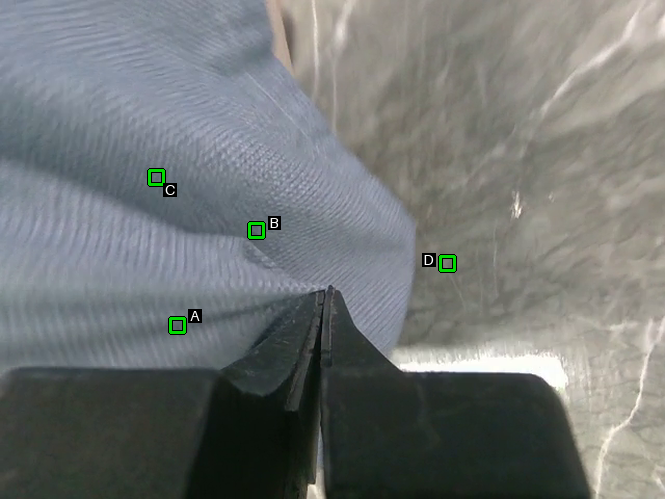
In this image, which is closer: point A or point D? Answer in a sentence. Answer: Comparing point A and point D, the smaller distance from the camera belongs to point A.
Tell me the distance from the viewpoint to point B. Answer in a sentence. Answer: Point B sits 15.1 cm from the camera.
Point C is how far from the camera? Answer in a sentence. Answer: The z-distance from the camera to point C is 12.8 cm.
